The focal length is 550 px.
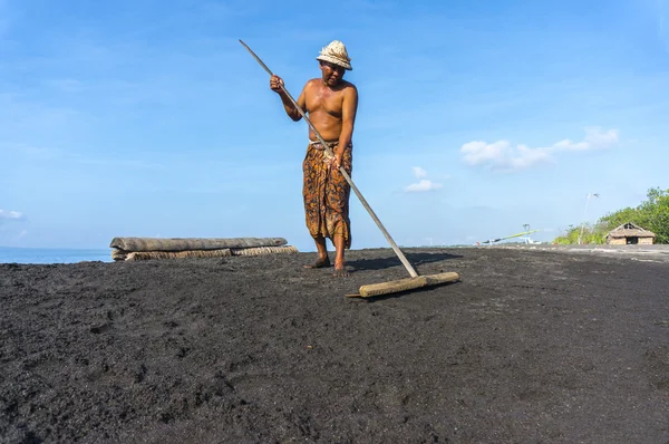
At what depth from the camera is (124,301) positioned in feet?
13.9

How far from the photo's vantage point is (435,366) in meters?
3.26

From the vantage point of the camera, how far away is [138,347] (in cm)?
327

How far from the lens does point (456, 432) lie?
2572mm

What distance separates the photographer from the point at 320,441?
7.87 ft

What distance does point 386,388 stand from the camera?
9.66 ft

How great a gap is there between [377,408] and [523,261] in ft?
16.9

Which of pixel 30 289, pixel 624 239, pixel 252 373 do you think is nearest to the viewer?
pixel 252 373

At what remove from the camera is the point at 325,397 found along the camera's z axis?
280 centimetres

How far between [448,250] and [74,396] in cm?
743

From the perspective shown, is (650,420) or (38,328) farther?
(38,328)

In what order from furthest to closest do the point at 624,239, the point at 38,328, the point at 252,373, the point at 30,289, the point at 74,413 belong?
the point at 624,239
the point at 30,289
the point at 38,328
the point at 252,373
the point at 74,413

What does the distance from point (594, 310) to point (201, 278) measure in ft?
11.6

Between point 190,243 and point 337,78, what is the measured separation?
3902 millimetres

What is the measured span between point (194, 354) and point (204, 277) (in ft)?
6.86

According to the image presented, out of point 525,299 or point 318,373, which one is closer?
point 318,373

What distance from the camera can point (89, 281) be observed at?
16.2 ft

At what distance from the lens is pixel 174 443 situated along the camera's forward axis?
7.61 ft

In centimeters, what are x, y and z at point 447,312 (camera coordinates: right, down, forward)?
(89, 71, 428)

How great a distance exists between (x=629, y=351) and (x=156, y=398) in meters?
3.09

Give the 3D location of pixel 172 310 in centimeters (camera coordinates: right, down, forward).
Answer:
(-121, 66, 407)

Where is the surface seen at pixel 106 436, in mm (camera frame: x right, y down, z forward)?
(-982, 924, 2350)

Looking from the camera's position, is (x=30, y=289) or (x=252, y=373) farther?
(x=30, y=289)
